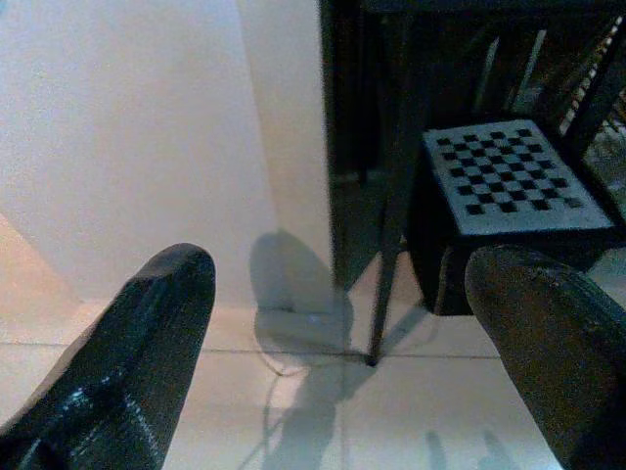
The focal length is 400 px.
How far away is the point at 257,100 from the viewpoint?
0.499m

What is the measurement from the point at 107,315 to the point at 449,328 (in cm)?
88.8

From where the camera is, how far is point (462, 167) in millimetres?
783

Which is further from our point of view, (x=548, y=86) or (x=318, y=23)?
(x=548, y=86)

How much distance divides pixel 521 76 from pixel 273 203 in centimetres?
71.5

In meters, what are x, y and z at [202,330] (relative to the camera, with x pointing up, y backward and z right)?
(-0.024, -0.094, -0.026)

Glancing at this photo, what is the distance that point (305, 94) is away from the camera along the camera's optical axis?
1.598ft

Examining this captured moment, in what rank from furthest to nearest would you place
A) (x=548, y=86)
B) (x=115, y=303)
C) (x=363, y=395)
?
(x=548, y=86)
(x=363, y=395)
(x=115, y=303)

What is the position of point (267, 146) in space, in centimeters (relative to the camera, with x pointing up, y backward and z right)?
(11.5, -55.3, -6.0)

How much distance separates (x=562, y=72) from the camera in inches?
37.12

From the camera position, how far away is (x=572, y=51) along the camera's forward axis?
906mm

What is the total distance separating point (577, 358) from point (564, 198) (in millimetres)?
775

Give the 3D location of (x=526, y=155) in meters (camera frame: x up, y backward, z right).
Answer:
(0.149, -0.794, 0.439)

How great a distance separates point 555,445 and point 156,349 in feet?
0.251

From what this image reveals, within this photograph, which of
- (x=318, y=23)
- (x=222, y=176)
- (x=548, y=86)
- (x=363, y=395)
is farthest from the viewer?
(x=548, y=86)

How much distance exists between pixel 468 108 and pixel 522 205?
1.210ft

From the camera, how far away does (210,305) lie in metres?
0.100

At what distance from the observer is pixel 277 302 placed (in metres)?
0.883

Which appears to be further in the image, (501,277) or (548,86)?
(548,86)

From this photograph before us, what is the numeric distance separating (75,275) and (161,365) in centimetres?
97.3

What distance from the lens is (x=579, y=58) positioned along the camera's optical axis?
915 mm

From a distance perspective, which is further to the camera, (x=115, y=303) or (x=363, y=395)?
(x=363, y=395)

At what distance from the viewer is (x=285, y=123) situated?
0.521 m
